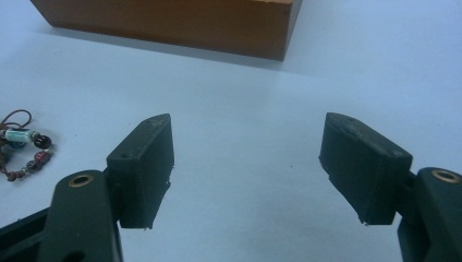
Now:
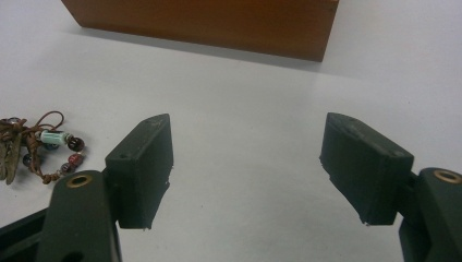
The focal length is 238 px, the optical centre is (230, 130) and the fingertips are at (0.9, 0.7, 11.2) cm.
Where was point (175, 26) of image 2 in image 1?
[145, 27]
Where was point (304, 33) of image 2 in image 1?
[264, 34]
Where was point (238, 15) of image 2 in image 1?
[202, 17]
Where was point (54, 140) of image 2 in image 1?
[18, 137]
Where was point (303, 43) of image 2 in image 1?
[264, 43]
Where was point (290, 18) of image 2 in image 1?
[249, 19]
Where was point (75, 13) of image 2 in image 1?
[45, 13]
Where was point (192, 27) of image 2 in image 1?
[160, 28]
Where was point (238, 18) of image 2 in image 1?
[202, 19]
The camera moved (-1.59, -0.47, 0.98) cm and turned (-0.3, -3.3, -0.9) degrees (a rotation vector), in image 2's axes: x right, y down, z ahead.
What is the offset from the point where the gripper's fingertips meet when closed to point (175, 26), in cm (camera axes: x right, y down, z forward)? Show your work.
Same point in image 1: (145, 27)
Lens distortion: small, but there's too little parallax to triangulate reliably
Depth ≈ 21.3 cm
Right of the camera = (x − centre x) × depth ÷ focal length = (175 − 230) × 21.3 ÷ 238 = -4.9 cm
Down from the camera = (y − centre y) × depth ÷ focal length = (26 − 130) × 21.3 ÷ 238 = -9.3 cm
Offset = (right, down, depth) − fingertips = (-4.9, -9.3, 21.3) − (0.9, 0.7, 11.2) = (-5.8, -10.0, 10.1) cm
Would closing now pinch that exact spot? no
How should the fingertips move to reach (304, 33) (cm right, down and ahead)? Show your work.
Same point in image 1: (264, 34)
Lens distortion: small
With the camera's turn undone = (264, 34) rotated by (0.3, 3.3, 0.9) degrees = (280, 32)
Shift in x = 280 − 304 = -24 px
Pixels from centre = 280 − 230 = 50 px
Depth = (focal length × move right − pixels from centre × move ahead) ÷ shift = (238 × (-1.59) − 50 × 0.98) ÷ (-24) = (-378.42 − 49) ÷ (-24) = -427.42 ÷ (-24) = 17.8 cm
Right of the camera = (x − centre x) × depth ÷ focal length = (304 − 230) × 17.8 ÷ 238 = 5.5 cm
Down from the camera = (y − centre y) × depth ÷ focal length = (33 − 130) × 17.8 ÷ 238 = -7.3 cm
Offset = (right, down, depth) − fingertips = (5.5, -7.3, 17.8) − (0.9, 0.7, 11.2) = (4.6, -8.0, 6.6) cm
Would closing now pinch that exact spot? no
